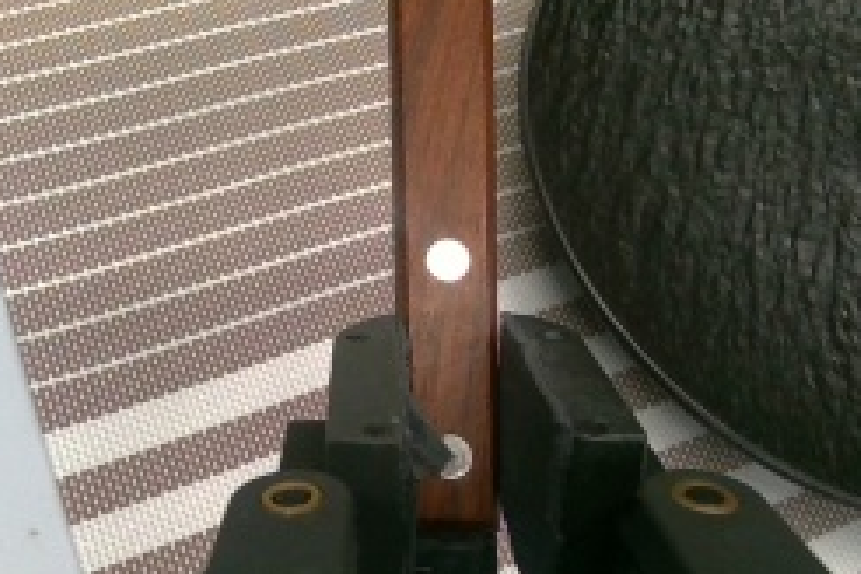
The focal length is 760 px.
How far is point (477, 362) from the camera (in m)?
0.098
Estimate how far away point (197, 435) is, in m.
0.181
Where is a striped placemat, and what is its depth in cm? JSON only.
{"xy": [169, 75], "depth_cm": 21.4}
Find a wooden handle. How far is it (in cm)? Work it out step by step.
Position in the image: (453, 383)
Edge pixels: (397, 240), (495, 238)
Span in the image = sqrt((495 - 397)**2 + (240 - 238)**2) = 98 px
Actual span ~ 1.3 cm
Distance from the camera = focal length * actual span / span in the image = 760 * 1.3 / 98 = 10.1 cm
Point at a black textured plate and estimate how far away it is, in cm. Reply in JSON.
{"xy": [820, 117], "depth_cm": 21.7}
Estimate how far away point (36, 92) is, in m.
0.208
